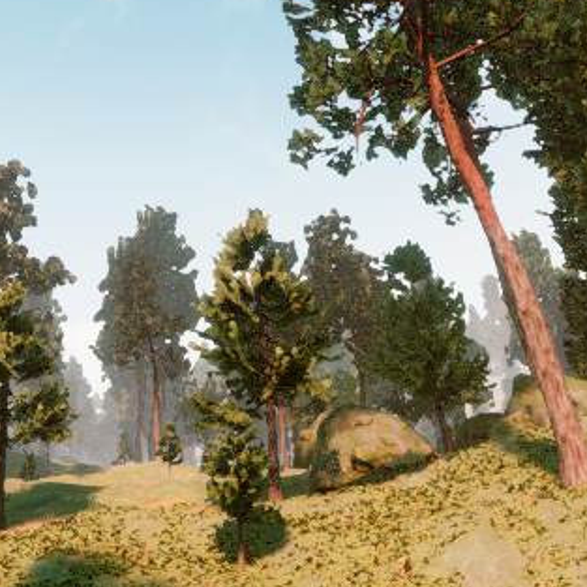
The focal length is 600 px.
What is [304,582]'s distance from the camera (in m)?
24.6

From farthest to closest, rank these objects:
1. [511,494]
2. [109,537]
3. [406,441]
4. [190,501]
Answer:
[190,501] > [406,441] > [109,537] > [511,494]

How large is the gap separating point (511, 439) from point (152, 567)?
1976 cm

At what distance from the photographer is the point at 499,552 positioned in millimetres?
23498

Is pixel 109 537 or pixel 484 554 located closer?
pixel 484 554

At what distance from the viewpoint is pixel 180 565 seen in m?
26.9

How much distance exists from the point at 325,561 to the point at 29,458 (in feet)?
165

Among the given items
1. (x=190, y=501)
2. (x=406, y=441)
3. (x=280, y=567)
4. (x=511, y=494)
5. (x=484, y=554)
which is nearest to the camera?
(x=484, y=554)

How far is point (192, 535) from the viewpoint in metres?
31.1

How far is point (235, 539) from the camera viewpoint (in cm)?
3021

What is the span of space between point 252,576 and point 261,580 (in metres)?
0.46

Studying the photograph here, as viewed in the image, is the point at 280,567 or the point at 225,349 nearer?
the point at 280,567

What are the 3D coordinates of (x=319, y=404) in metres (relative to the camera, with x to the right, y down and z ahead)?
(2.79, 10.11, 59.93)

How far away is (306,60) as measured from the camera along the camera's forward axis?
31723 mm

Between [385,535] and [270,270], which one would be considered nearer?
[385,535]

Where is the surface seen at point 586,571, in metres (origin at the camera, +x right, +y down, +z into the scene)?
(10.05, 9.21, 21.42)

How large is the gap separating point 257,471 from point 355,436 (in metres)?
9.51

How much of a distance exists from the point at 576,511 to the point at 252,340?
729 inches

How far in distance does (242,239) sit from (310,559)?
18142mm

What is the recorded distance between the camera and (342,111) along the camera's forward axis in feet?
105

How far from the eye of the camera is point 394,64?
39238mm

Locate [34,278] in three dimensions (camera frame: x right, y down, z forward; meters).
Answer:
(-28.85, -2.34, 69.62)

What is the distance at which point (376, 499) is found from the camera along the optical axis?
3172cm
